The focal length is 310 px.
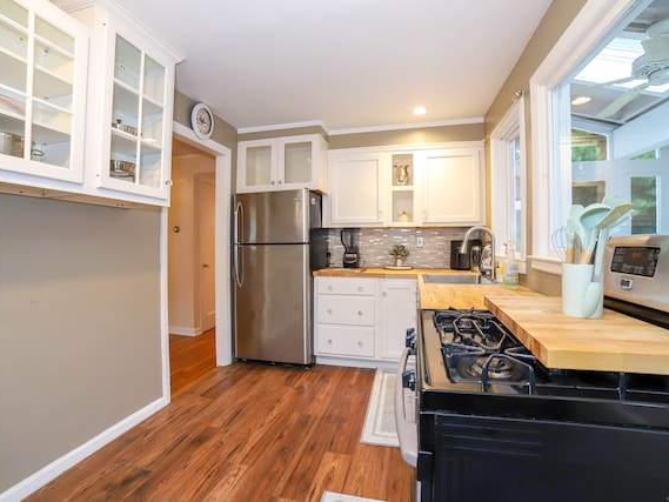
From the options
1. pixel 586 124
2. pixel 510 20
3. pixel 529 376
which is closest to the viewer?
pixel 529 376

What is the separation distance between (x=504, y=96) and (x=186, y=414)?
10.6 feet

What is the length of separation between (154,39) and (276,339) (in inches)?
95.8

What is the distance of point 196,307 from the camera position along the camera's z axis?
4114 millimetres

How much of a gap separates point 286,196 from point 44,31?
1.85 meters

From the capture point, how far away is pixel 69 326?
1676 mm

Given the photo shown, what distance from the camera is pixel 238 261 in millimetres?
3076

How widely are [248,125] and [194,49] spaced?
125 centimetres

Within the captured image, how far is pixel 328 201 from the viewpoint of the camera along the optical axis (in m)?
3.34

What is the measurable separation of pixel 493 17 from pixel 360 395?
257 cm

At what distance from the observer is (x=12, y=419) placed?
1423 mm

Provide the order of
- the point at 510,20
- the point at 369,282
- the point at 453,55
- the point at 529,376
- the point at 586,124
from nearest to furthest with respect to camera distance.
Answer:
1. the point at 529,376
2. the point at 586,124
3. the point at 510,20
4. the point at 453,55
5. the point at 369,282

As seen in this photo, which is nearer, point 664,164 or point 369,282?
point 664,164

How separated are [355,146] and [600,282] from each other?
2.83 metres

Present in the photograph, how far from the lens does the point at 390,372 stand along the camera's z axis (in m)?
2.92

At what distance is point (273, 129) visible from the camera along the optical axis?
3212 millimetres

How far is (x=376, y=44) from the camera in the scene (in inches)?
73.9

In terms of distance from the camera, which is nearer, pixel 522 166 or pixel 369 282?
pixel 522 166

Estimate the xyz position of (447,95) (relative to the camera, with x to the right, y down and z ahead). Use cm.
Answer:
(91, -126, 256)

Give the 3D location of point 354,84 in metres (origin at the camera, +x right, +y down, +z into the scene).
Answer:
(0.15, -1.25, 2.35)

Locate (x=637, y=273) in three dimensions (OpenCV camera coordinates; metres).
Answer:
(0.78, 0.06, 0.82)

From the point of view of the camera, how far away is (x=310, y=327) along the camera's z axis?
303 centimetres

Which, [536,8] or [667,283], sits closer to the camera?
[667,283]
